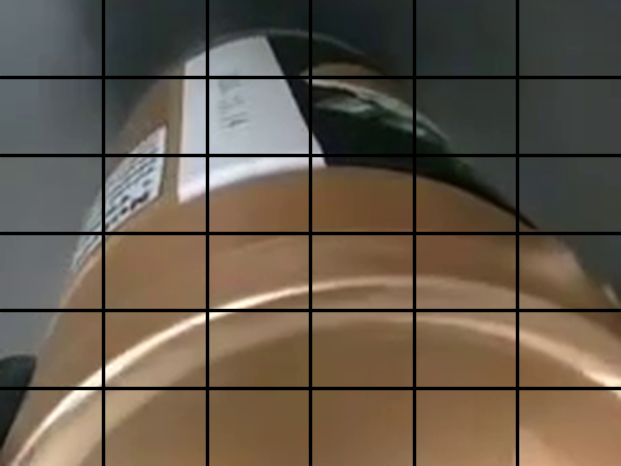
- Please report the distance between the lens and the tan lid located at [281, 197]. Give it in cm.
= 7.0
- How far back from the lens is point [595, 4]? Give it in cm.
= 16.4
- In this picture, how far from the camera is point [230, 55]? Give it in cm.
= 14.0
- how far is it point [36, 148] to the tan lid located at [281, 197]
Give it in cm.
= 10.5
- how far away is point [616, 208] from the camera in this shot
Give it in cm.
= 17.9
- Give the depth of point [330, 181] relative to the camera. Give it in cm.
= 7.3
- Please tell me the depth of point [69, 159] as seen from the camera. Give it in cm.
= 16.3
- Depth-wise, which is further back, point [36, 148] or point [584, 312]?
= point [36, 148]
